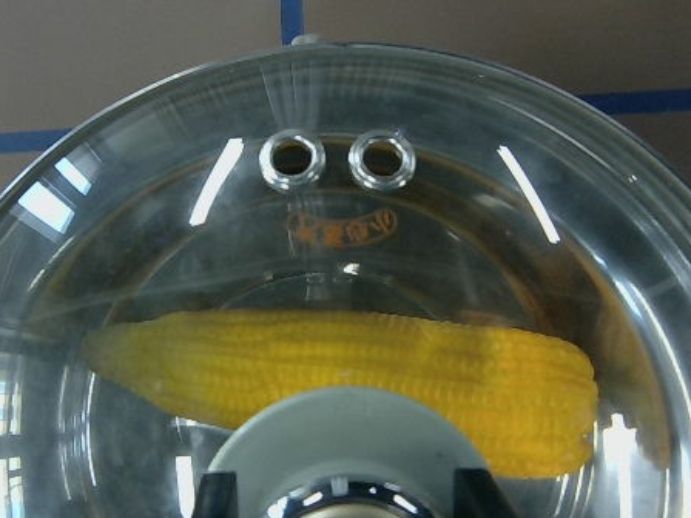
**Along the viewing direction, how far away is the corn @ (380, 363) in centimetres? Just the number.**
23.7

